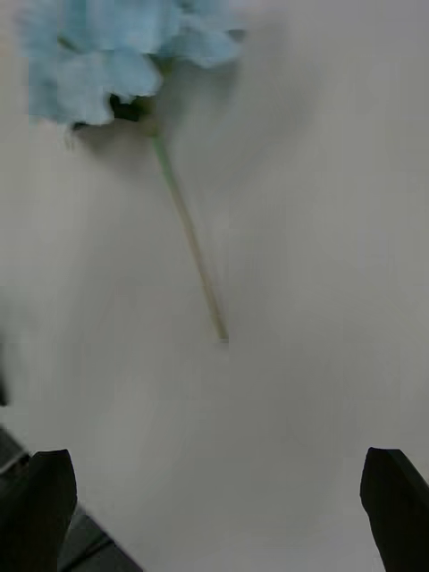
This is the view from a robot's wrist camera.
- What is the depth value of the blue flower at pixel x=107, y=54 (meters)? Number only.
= 0.203
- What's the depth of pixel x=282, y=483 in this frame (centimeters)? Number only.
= 27.9
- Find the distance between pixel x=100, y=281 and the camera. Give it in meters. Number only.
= 0.351
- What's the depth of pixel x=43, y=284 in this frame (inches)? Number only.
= 15.7
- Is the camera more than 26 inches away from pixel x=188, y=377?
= no
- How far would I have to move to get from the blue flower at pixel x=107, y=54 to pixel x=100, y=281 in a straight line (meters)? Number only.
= 0.203
